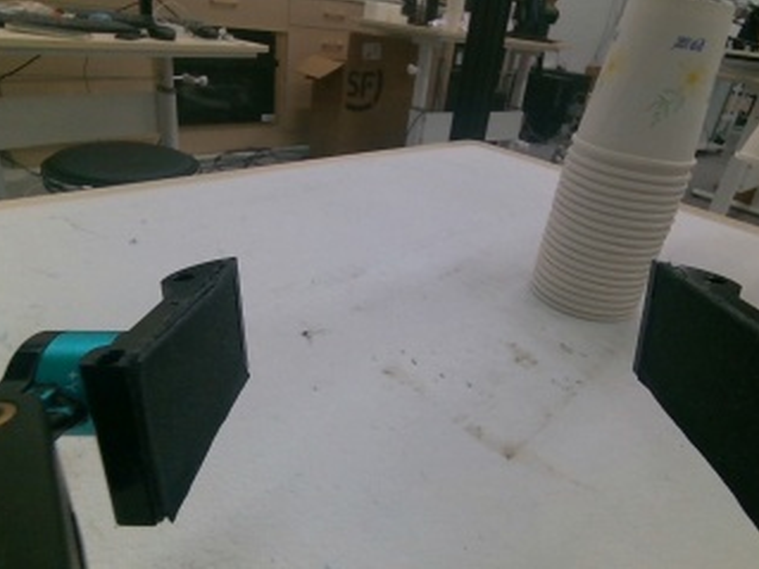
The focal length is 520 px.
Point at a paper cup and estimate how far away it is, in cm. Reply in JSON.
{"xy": [641, 122], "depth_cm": 27.6}
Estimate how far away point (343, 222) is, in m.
0.419
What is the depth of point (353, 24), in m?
2.414
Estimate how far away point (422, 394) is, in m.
0.243
